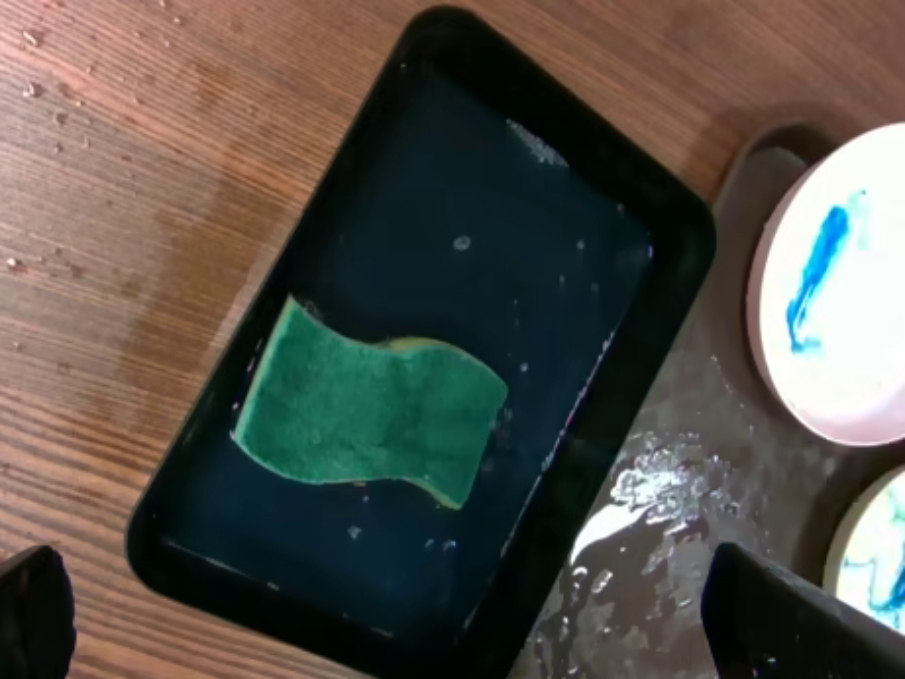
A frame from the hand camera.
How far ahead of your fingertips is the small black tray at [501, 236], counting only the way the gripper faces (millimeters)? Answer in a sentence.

The approach depth from the fingertips to the small black tray at [501, 236] is about 242 mm.

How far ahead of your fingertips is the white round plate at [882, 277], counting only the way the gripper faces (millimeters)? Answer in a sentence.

The approach depth from the fingertips to the white round plate at [882, 277] is about 301 mm.

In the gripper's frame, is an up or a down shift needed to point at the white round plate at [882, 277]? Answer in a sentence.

To aim directly at the white round plate at [882, 277], the end effector must shift, in its own frame, down.

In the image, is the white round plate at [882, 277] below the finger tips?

No.

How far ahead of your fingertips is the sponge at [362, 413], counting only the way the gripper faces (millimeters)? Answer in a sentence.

The approach depth from the fingertips to the sponge at [362, 413] is about 163 mm.

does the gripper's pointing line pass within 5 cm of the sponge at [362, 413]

No

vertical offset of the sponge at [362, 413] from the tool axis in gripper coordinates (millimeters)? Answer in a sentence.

The up/down offset of the sponge at [362, 413] from the tool axis, in the gripper's own frame, is 70 mm down.

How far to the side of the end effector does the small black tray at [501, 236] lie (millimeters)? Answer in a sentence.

For the fingers to line up with the small black tray at [501, 236], the hand should shift 56 mm to the right.

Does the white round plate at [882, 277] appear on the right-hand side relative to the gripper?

Yes

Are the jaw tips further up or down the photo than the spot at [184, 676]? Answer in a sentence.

In the photo, the jaw tips appear further up.

